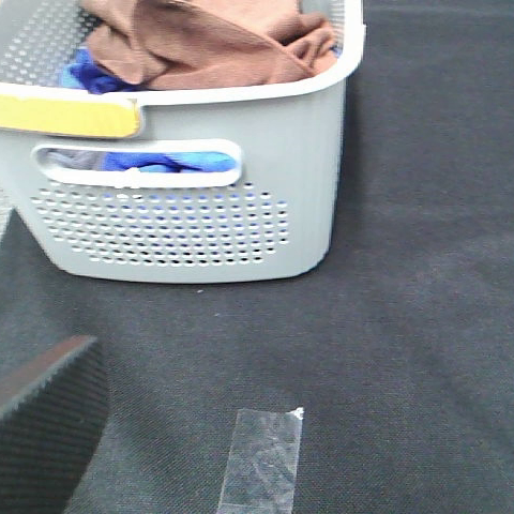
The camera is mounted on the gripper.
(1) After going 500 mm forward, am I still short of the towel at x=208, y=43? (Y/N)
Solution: N
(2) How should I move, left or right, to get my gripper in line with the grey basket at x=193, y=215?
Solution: left
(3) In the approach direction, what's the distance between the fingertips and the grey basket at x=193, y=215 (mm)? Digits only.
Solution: 237
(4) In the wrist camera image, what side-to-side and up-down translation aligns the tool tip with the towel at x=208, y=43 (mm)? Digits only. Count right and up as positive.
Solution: [-90, 63]
